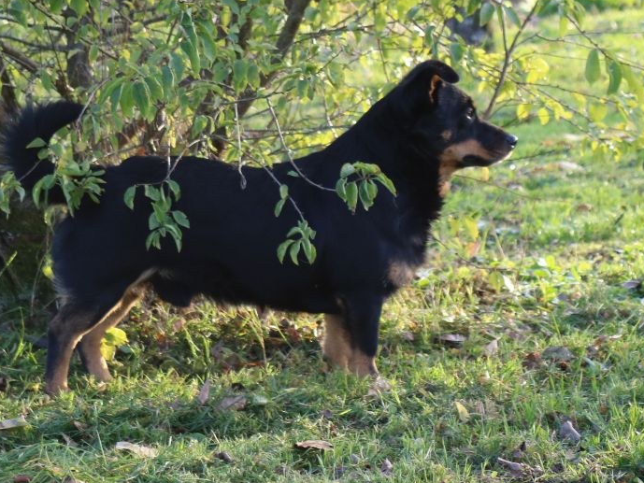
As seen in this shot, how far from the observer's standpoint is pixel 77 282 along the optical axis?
199 inches

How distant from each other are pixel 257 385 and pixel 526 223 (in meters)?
3.29

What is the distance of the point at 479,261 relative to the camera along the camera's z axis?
6.73 metres

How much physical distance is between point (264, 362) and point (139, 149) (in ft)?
4.58

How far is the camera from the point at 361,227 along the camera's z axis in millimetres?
5128

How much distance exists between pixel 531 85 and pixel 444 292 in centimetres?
134

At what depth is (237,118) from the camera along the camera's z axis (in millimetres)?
4892

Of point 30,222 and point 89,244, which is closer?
point 89,244

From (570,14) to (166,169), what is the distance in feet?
7.25

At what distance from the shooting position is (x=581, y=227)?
7383 millimetres

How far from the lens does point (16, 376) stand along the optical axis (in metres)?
5.35

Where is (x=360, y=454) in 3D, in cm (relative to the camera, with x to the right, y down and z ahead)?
(16, 86, 423)

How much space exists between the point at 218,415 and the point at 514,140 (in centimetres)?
207

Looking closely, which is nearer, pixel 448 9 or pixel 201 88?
pixel 201 88

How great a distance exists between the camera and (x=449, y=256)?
6885mm

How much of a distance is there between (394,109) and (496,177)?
4135mm

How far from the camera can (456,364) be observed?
517cm

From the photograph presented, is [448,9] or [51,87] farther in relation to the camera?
[448,9]

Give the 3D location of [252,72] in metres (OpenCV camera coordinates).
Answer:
(-0.31, -0.75, 4.61)

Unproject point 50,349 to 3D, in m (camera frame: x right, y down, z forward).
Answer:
(-1.31, 0.52, 5.11)

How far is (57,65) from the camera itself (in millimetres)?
5803
